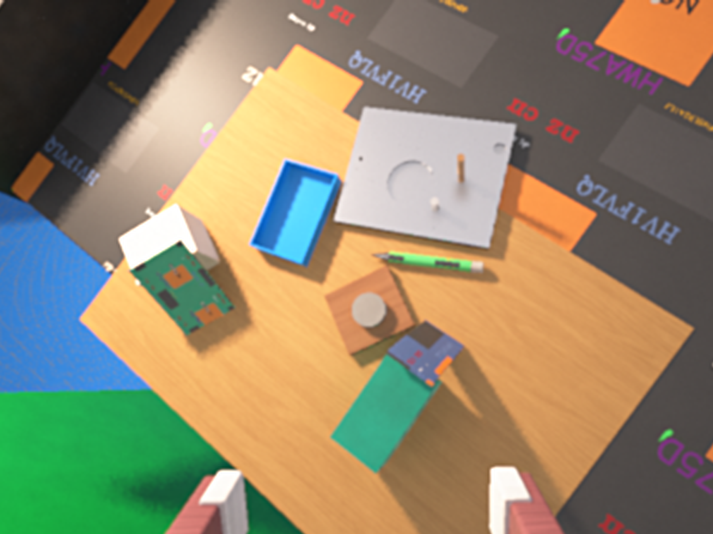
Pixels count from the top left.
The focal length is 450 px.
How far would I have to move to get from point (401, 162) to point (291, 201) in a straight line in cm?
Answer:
approximately 13 cm
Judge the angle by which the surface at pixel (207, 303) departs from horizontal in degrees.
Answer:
approximately 40 deg
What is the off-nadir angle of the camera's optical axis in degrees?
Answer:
approximately 20 deg
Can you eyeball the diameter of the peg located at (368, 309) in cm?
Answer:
approximately 4 cm
